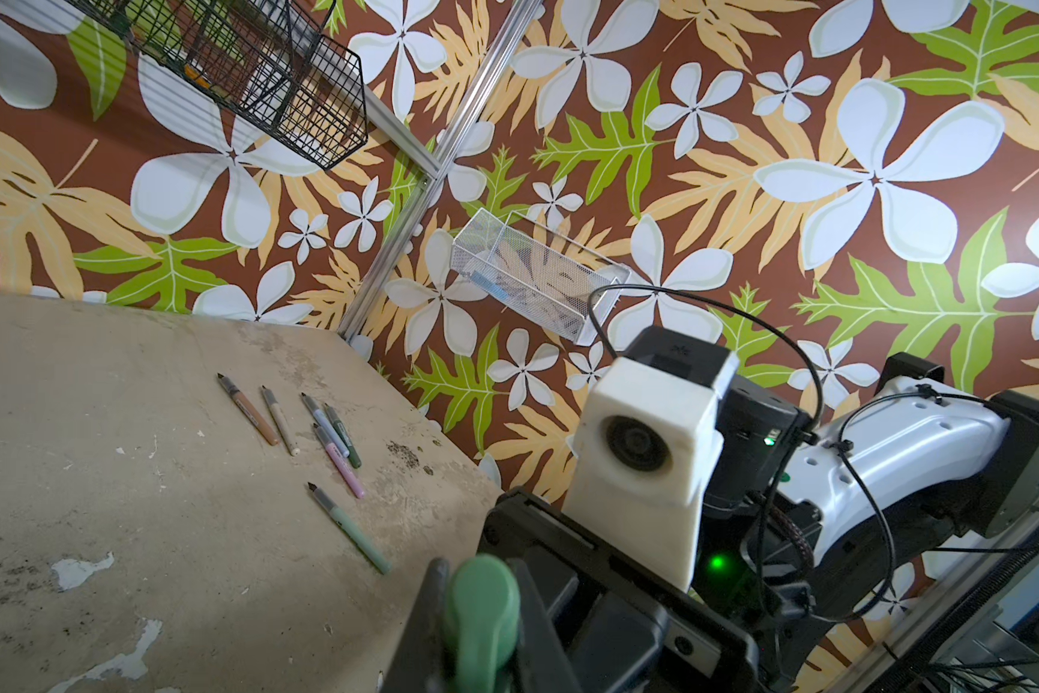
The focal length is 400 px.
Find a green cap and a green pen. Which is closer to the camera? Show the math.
Green cap: pixel (483, 599), depth: about 7.0 cm
Green pen: pixel (331, 414), depth: about 57.3 cm
Comparison: 7.0 < 57.3
Closer to the camera: green cap
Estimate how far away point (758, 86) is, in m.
0.639
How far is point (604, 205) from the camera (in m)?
0.727
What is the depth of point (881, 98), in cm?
57.8
